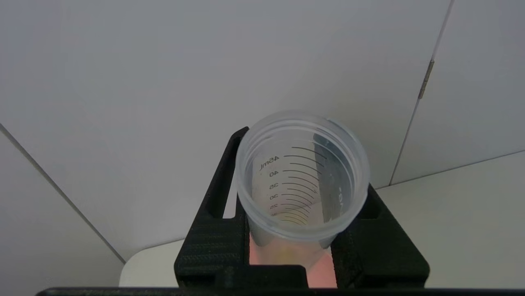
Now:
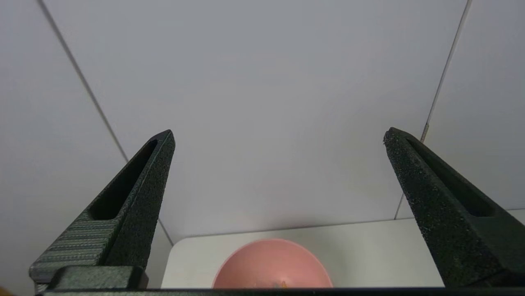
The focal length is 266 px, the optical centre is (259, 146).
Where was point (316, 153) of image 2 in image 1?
[303, 113]
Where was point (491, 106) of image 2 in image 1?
[501, 31]
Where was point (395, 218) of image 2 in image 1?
[390, 183]
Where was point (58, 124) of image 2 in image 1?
out of view
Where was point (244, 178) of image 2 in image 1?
[210, 158]
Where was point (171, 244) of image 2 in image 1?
[122, 262]
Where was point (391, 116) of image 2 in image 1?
[393, 52]
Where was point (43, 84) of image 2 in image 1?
out of view
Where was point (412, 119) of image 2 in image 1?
[416, 55]
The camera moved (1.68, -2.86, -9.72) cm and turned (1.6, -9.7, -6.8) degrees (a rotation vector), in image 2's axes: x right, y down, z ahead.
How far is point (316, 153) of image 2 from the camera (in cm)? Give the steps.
In image 1: (303, 113)
Lens distortion: small
With the camera's turn undone = (303, 113) rotated by (-1.6, 9.7, 6.8) degrees = (354, 128)
Parallax in x = 354 - 316 = 38 px
Pixels from centre = 354 - 259 = 95 px
Depth = (focal length · move right - pixels from centre · move ahead) / parallax = (266 · 1.68 - 95 · (-9.72)) / 38 = (446.88 - (-923.4)) / 38 = 1370.28 / 38 = 36.1 cm
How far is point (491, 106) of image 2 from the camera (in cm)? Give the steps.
In image 1: (501, 31)
Lens distortion: small
With the camera's turn undone = (501, 31) rotated by (-1.6, 9.7, 6.8) degrees = (611, 55)
Parallax in x = 611 - 491 = 120 px
Pixels from centre = 611 - 259 = 352 px
Depth = (focal length · move right - pixels from centre · move ahead) / parallax = (266 · 1.68 - 352 · (-9.72)) / 120 = (446.88 - (-3421.44)) / 120 = 3868.32 / 120 = 32.2 cm
